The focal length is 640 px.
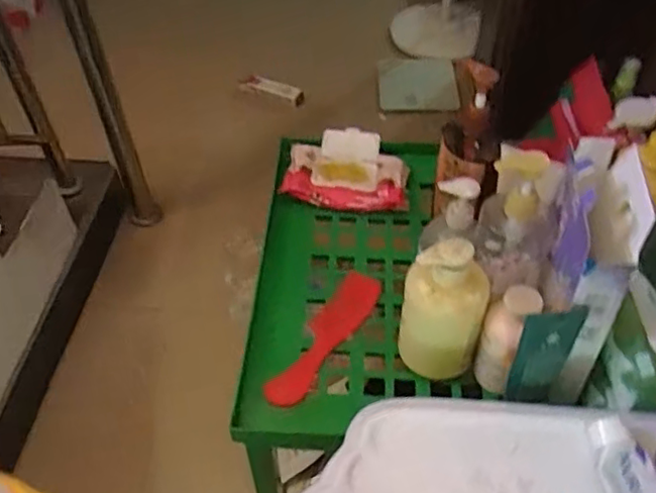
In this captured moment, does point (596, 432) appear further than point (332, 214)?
No

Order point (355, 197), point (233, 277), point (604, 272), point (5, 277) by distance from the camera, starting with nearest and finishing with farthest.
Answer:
point (604, 272), point (355, 197), point (233, 277), point (5, 277)

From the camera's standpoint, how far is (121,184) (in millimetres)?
1845

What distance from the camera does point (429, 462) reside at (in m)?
0.57

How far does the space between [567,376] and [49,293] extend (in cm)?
121.9

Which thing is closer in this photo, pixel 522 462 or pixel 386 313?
pixel 522 462

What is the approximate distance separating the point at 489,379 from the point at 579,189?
24.0 cm

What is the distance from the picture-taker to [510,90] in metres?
2.07

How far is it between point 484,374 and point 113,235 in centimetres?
140.7

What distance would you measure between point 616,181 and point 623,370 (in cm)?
18.1

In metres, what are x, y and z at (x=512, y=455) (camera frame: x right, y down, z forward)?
(0.163, 0.185, 0.567)

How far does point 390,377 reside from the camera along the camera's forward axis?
768mm

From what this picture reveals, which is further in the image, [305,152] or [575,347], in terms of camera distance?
[305,152]

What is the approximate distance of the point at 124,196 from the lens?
1862 millimetres

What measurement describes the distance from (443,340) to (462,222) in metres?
0.15

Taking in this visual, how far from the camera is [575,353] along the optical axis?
24.77 inches

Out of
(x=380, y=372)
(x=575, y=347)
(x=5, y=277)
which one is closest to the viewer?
(x=575, y=347)

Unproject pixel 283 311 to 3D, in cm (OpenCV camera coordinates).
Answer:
(-5.7, 8.2, 80.6)

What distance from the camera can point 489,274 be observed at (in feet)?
2.18

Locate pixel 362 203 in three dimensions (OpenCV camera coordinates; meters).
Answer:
(0.049, -0.060, 0.899)

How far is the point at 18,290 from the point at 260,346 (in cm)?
83.3

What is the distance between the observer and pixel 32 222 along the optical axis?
1.42 m

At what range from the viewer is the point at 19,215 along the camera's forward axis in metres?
1.42
